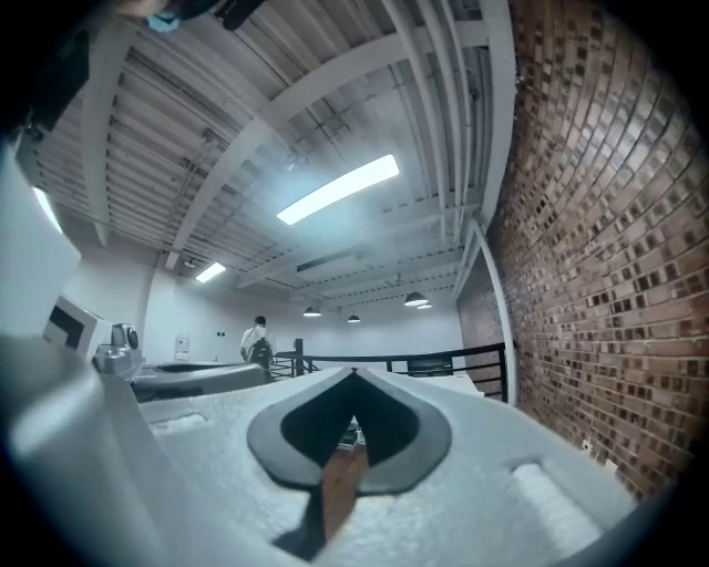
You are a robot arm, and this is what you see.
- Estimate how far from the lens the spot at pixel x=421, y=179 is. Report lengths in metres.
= 1.85
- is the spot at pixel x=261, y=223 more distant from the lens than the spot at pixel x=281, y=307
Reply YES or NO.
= NO
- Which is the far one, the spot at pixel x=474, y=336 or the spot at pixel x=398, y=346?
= spot at pixel x=398, y=346
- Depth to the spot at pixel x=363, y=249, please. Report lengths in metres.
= 3.34
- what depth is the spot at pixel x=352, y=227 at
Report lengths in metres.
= 2.61
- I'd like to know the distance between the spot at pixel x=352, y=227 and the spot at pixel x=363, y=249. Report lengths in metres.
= 0.78
